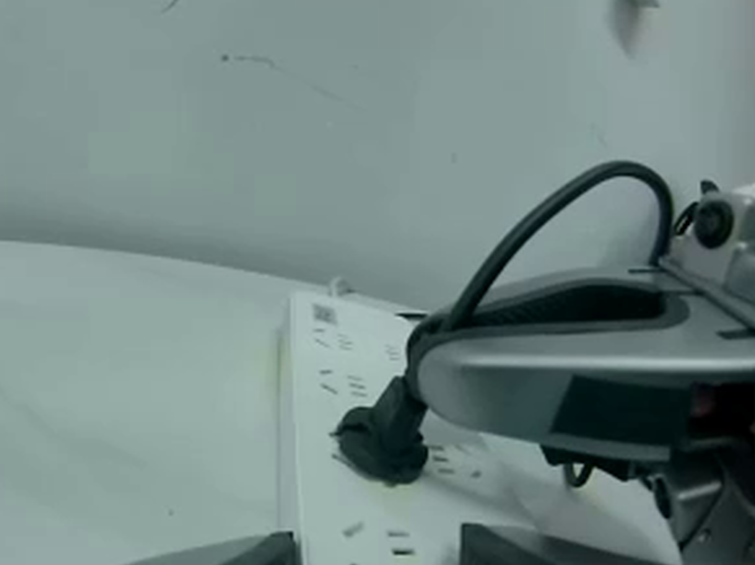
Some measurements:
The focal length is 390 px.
Operator: 0.6 inches: is the black plug near (382, 444) wider than that?
(A) Yes
(B) No
Robot: A
